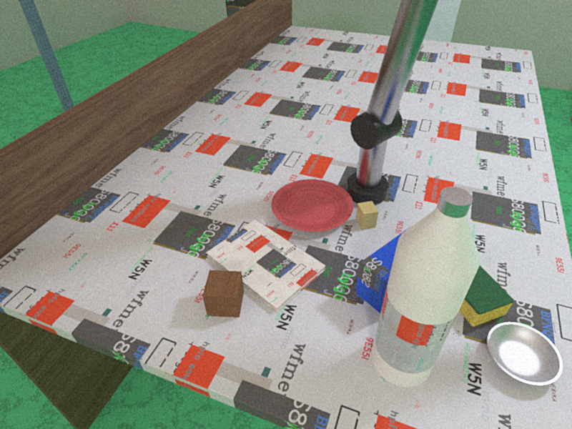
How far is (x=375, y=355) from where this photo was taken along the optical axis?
57.6 cm

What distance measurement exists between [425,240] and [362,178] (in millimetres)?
444

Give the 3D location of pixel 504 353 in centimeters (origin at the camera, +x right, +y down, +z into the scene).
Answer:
(32.7, 20.8, 59.8)

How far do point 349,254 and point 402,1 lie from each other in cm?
43.1

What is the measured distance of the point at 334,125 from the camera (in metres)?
1.136

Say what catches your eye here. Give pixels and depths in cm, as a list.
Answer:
- plate [312, 205]: 86.4 cm
- book [267, 264]: 72.8 cm
- cube [224, 293]: 62.7 cm
- bottle [425, 290]: 42.9 cm

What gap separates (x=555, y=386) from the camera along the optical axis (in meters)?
0.563

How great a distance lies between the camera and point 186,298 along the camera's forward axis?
68.7cm

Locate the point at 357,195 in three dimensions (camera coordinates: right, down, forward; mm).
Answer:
(154, -41, 855)

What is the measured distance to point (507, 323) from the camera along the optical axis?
0.616 meters

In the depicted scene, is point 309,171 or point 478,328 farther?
point 309,171

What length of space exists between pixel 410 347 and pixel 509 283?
0.314 m

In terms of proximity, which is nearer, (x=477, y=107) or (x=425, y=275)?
(x=425, y=275)

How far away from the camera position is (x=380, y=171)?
2.744ft

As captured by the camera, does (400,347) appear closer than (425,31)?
Yes

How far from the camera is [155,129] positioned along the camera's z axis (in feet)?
3.624

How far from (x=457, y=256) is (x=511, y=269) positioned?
0.402 m

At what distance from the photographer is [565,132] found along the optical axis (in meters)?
2.334
